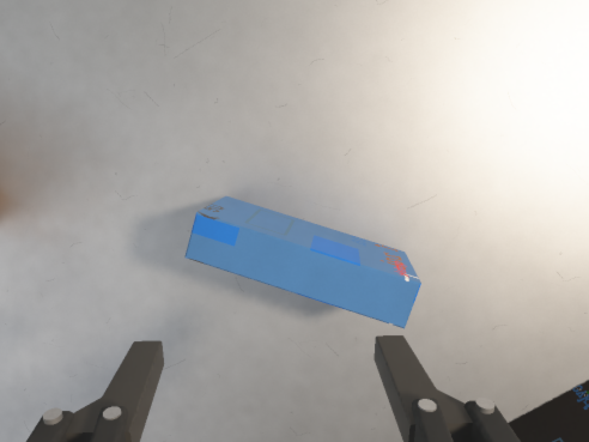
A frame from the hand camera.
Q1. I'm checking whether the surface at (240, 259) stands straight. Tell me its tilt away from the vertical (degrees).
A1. 90°

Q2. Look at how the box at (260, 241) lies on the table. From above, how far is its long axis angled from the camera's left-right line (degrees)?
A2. 17°

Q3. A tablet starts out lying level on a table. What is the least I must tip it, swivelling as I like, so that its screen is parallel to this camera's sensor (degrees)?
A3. 11°

